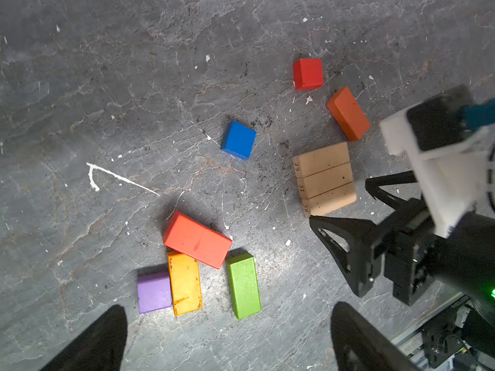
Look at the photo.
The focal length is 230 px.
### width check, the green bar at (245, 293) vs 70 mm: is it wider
No

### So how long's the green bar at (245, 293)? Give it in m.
0.064 m

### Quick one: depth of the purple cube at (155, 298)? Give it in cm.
22.5 cm

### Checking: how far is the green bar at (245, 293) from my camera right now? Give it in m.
0.257 m

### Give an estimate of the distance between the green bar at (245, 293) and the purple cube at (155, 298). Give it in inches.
3.7 in

